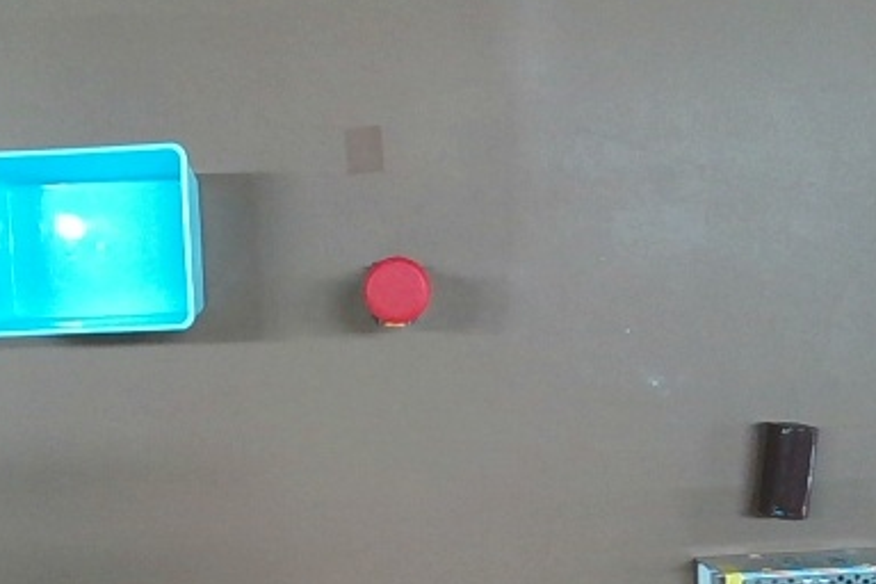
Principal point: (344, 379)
Where is the button located with respect to the camera? Answer as x, y, z in cm, with axes x right, y down, z forward.
Answer: (3.0, -5.0, 51.7)
